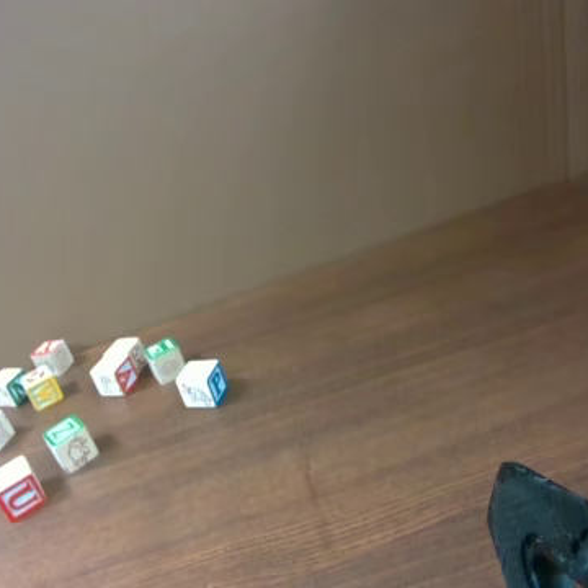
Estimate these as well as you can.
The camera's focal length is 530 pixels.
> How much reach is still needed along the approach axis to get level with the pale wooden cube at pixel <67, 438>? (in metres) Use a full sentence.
Counting only the direction the gripper points, the pale wooden cube at pixel <67, 438> is ahead of the jaw tips by 0.268 m.
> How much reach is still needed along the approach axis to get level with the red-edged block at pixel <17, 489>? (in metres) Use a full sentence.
Counting only the direction the gripper points, the red-edged block at pixel <17, 489> is ahead of the jaw tips by 0.226 m.
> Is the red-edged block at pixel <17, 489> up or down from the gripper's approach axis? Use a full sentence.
To aim directly at the red-edged block at pixel <17, 489>, the end effector must shift, in its own frame, down.
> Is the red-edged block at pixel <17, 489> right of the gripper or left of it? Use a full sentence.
Measured against the claw, the red-edged block at pixel <17, 489> lies left.
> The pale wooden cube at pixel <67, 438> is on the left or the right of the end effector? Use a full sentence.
To center on the pale wooden cube at pixel <67, 438>, the arm must translate left.
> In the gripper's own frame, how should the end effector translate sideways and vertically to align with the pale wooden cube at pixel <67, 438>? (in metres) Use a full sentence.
The in-plane displacement from the gripper axis to the pale wooden cube at pixel <67, 438> amounts to 0.137 m left and 0.214 m down.
